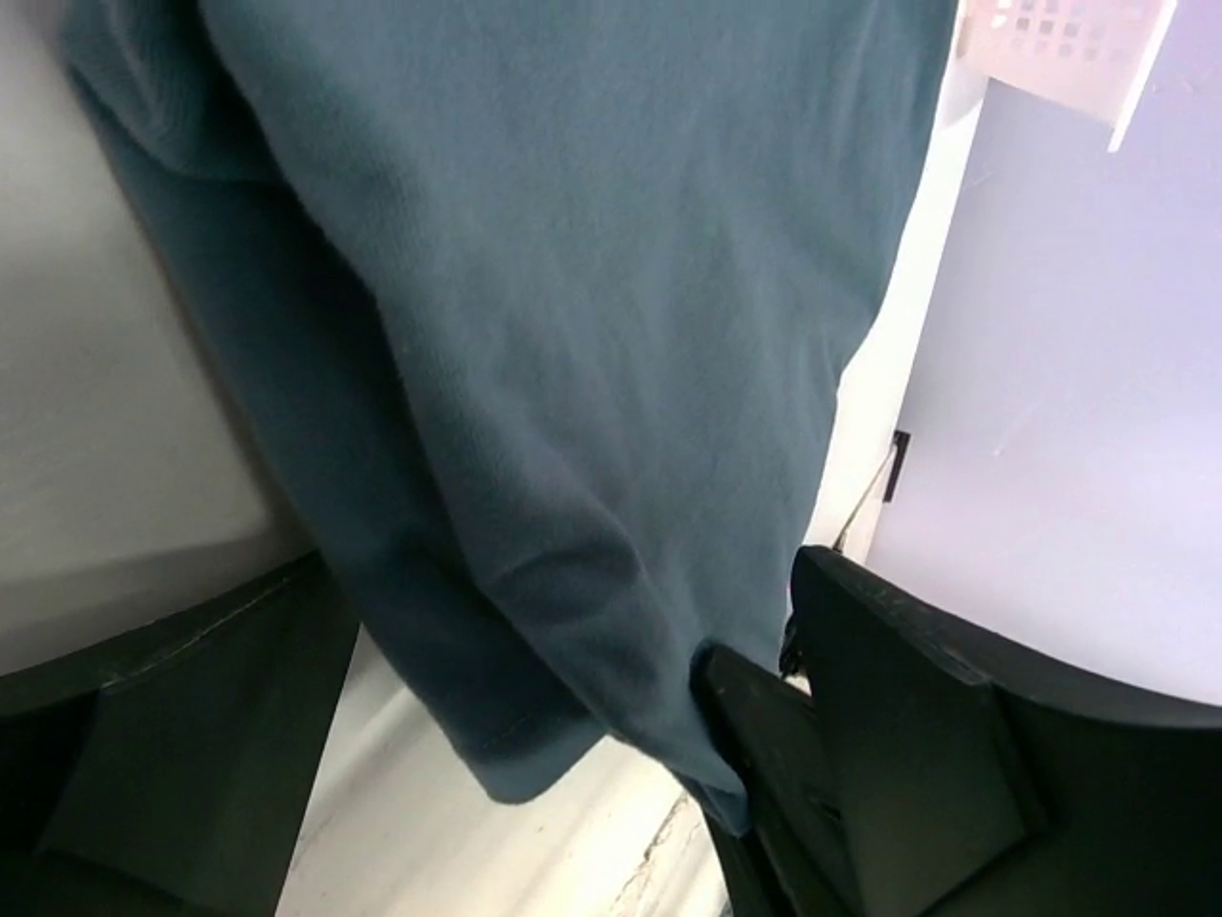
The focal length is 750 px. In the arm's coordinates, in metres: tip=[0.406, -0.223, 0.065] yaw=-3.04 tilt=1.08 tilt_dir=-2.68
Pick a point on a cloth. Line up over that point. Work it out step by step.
Cloth: at (354, 186)
Where the gripper would land: (575, 555)
Gap right in the image ≈ -0.042 m
Gap up in the image ≈ 0.078 m
Image right, in the arm's axes = (cos(yaw), sin(yaw)) = (cos(-3.04), sin(-3.04)) = (-0.995, -0.101)
Image up, in the arm's axes = (-sin(yaw), cos(yaw)) = (0.101, -0.995)
Move = gap right * image right + gap up * image up = -0.042 * (-0.995, -0.101) + 0.078 * (0.101, -0.995) = (0.050, -0.073) m
Goal = tip + move = (0.406, -0.223) + (0.050, -0.073) = (0.456, -0.296) m
Length of the move = sqrt(0.050^2 + (-0.073)^2) = 0.088 m
Lined up before the move (within 0.02 m)? 0.088 >= 0.02, so no
